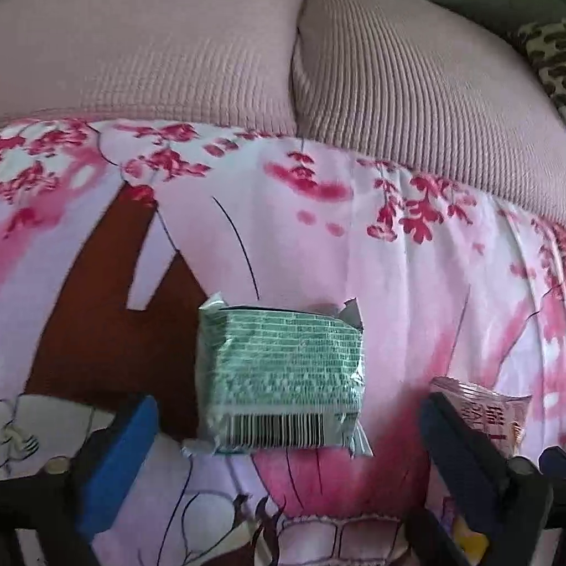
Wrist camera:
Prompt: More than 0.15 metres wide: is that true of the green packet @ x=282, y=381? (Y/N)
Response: N

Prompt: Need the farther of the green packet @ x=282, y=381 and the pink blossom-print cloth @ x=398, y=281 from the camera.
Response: the pink blossom-print cloth

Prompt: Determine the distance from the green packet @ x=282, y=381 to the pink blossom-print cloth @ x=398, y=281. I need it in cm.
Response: about 9.4 centimetres

